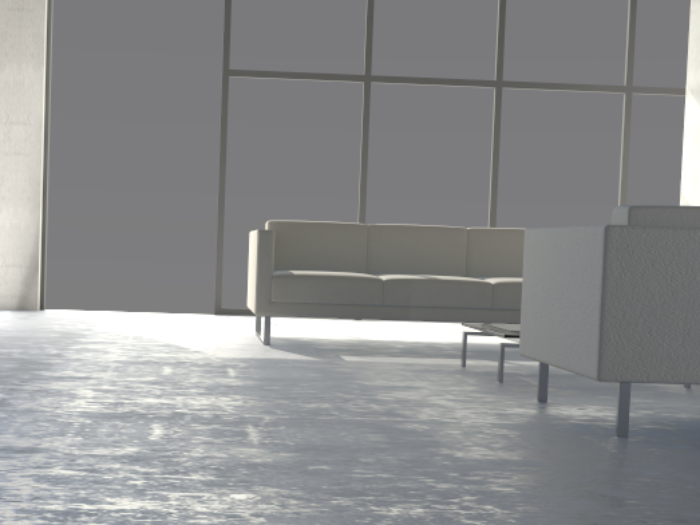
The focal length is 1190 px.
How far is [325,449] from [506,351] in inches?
136

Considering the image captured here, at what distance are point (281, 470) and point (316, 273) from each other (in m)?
3.49

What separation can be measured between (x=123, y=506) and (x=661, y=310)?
5.90 ft

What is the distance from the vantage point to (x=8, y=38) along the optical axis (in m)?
8.16

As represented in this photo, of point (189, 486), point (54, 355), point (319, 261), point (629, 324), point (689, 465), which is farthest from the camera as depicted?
point (319, 261)

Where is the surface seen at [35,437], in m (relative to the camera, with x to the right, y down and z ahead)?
(-0.79, 0.44, 2.92)

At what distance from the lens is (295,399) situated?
12.8 feet

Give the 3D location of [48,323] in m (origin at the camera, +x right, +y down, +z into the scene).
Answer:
(-1.81, 0.36, 7.00)

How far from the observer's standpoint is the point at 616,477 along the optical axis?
9.06 feet

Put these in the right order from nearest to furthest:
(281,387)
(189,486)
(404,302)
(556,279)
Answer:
1. (189,486)
2. (556,279)
3. (281,387)
4. (404,302)

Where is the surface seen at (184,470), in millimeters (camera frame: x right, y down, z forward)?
(-365, 458, 2577)

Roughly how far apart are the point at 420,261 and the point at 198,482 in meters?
4.39

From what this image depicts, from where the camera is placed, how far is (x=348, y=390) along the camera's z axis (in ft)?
13.9

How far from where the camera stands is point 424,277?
6183mm

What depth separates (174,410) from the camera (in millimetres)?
3517

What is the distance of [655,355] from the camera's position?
11.2 feet

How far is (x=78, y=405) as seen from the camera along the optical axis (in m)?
3.54

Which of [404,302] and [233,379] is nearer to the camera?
[233,379]

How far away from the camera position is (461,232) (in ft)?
22.3

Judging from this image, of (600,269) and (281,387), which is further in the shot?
(281,387)

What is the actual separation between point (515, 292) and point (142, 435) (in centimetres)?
349

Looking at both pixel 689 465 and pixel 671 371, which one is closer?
pixel 689 465

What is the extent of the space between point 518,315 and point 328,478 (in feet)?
12.4
